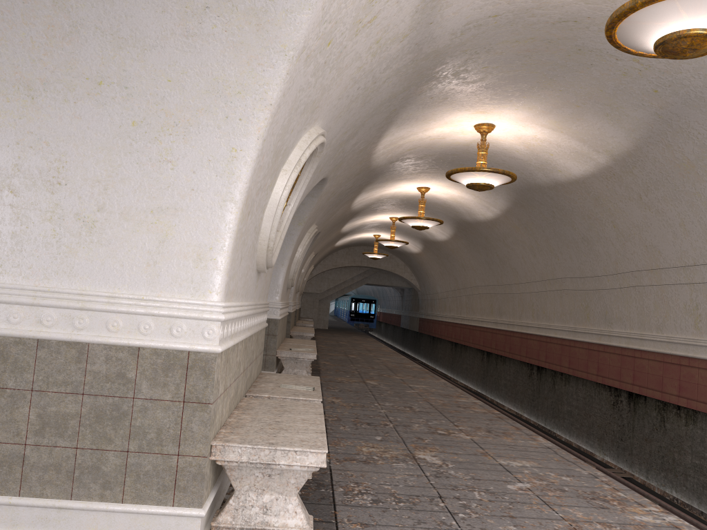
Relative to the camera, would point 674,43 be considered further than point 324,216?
No

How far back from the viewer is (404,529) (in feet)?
11.7

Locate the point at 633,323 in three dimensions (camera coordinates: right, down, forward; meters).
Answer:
(4.44, 0.93, 9.71)

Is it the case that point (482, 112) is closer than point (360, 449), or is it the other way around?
point (360, 449)

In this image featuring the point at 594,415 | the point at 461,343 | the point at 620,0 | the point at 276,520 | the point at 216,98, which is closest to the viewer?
the point at 216,98

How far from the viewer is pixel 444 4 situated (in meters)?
4.52

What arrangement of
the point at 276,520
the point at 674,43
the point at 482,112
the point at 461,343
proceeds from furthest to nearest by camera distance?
the point at 461,343, the point at 482,112, the point at 674,43, the point at 276,520

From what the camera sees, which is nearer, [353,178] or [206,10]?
[206,10]

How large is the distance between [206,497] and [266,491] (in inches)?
12.1

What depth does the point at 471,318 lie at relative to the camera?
19.4 meters

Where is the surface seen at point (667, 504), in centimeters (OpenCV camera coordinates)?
(380, 290, 740)

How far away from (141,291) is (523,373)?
42.5 feet

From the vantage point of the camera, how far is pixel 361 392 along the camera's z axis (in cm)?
908

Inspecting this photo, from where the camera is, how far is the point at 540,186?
34.9 feet

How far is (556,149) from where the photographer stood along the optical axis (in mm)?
8994

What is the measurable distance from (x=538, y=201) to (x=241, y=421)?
8792 millimetres

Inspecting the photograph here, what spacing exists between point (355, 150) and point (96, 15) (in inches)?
199

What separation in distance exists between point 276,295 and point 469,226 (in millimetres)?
7871

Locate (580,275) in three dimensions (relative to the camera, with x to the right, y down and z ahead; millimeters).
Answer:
(4230, 199, 11386)

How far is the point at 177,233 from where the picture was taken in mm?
3150

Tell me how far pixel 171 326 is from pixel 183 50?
135cm

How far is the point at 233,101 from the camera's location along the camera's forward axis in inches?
118

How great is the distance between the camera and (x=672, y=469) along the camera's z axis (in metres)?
8.57
